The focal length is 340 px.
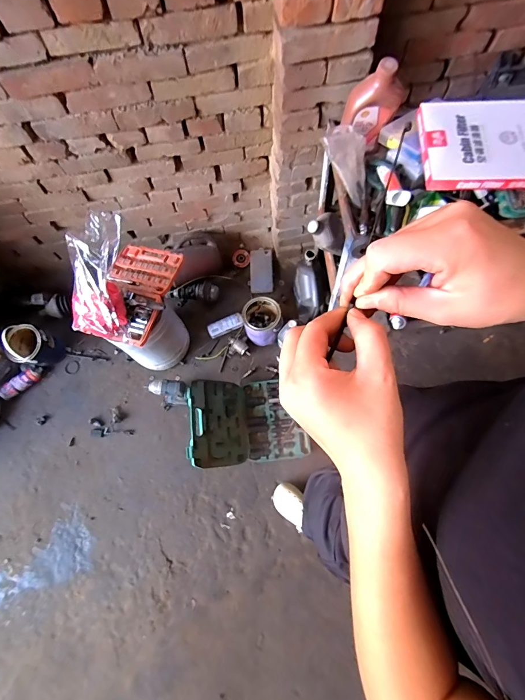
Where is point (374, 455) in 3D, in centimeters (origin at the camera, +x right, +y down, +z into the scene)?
(7.3, 6.8, 21.7)

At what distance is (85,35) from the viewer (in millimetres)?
803

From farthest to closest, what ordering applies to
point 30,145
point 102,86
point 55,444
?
point 55,444
point 30,145
point 102,86

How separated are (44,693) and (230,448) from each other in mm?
943

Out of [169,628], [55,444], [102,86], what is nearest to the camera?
[102,86]

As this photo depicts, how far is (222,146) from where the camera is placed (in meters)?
1.121

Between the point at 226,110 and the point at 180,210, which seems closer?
the point at 226,110

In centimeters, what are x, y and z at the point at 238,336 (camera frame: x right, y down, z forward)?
(-10.2, -5.7, 143.5)

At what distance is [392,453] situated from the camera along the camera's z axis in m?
0.216

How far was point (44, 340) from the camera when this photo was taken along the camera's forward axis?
4.394 feet

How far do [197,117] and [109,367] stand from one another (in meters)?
0.978

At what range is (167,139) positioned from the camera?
3.464 ft

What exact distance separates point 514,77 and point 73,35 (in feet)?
3.880

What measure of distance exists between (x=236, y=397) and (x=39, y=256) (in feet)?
3.300

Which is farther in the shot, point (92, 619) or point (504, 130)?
point (92, 619)

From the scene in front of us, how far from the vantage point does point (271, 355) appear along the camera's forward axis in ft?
4.838

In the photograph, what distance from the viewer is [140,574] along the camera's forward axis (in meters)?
1.182

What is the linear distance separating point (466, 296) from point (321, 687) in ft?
4.664

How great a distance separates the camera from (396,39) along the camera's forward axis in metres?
0.929

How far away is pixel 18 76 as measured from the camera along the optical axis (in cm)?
84.2

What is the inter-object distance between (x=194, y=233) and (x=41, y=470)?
1123 mm

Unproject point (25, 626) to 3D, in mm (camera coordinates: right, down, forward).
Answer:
(-808, 944, 1134)

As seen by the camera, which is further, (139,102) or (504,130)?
(139,102)
